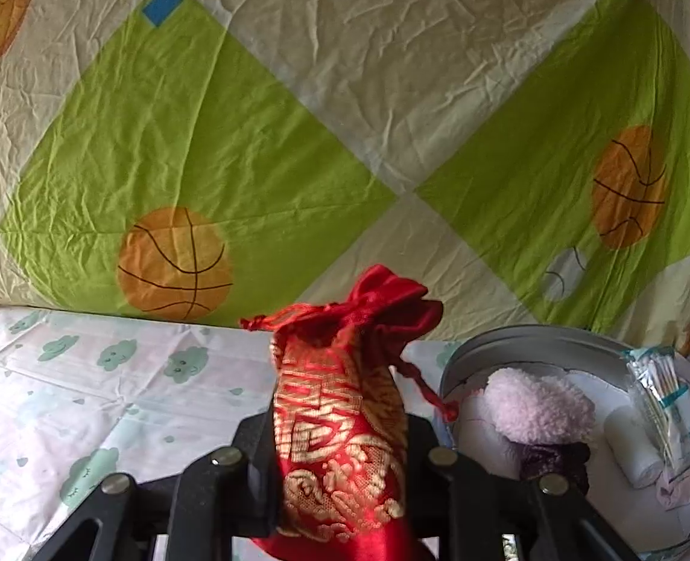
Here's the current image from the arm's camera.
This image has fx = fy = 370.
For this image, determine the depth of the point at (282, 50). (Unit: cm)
29
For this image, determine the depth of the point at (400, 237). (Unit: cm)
39
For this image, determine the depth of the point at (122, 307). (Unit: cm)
41
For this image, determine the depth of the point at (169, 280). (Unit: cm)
39
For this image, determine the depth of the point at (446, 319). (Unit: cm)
43
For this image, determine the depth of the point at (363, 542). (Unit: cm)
6
